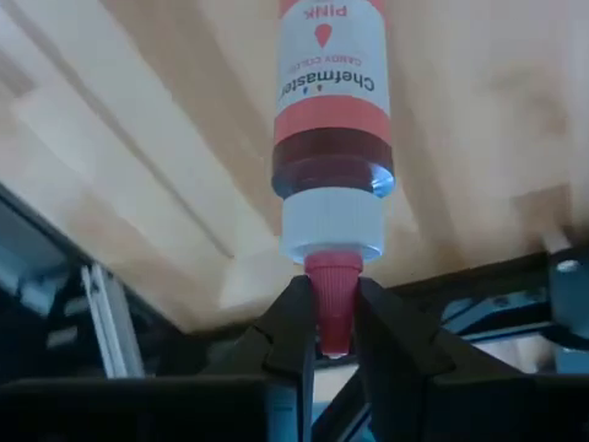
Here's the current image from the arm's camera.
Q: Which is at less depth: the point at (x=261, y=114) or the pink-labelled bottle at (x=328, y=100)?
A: the pink-labelled bottle at (x=328, y=100)
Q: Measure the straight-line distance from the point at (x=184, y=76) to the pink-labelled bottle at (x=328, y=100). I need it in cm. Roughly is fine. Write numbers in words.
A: twelve centimetres
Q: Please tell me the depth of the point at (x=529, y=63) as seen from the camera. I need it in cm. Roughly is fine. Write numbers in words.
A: eighteen centimetres
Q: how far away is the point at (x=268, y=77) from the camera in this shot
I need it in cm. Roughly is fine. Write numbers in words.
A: nineteen centimetres
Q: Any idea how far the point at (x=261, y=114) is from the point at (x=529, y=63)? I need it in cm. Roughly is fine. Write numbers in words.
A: thirteen centimetres
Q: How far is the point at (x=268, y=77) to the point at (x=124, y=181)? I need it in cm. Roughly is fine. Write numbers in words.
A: eleven centimetres
